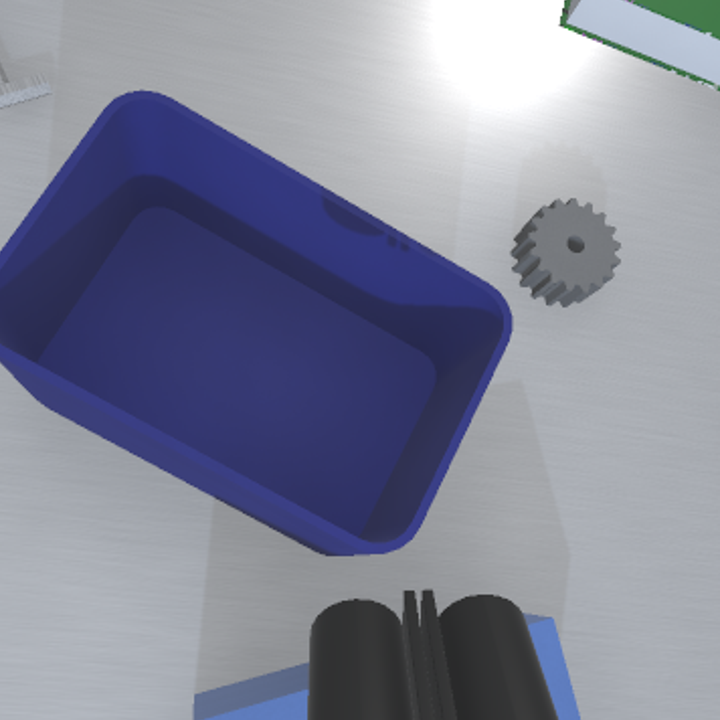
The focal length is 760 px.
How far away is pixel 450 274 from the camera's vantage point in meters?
0.176

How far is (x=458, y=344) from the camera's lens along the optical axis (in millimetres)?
202

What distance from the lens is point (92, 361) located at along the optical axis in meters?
0.204

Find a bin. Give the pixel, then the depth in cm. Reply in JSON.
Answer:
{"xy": [243, 328], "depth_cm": 21.4}

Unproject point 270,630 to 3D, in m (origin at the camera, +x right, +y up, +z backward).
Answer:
(-0.024, -0.072, -0.198)

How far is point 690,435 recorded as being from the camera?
0.238m

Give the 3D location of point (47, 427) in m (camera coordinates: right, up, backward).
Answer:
(-0.082, -0.018, -0.200)

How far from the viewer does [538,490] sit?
8.77 inches

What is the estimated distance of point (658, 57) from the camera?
27.1 centimetres

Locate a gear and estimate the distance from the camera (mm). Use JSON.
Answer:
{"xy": [565, 253], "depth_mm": 229}

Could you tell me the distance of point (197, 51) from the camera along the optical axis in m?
0.237

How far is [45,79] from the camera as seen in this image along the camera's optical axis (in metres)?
0.219
